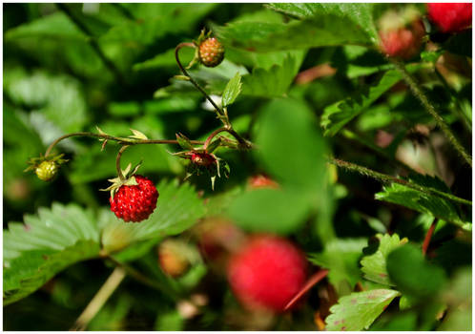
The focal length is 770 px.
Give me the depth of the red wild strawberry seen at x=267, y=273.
12.3 cm

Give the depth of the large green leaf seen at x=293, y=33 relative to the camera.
14.5 cm

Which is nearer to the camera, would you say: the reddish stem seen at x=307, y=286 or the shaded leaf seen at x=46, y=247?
The reddish stem

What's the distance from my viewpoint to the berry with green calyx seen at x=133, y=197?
15.0 cm

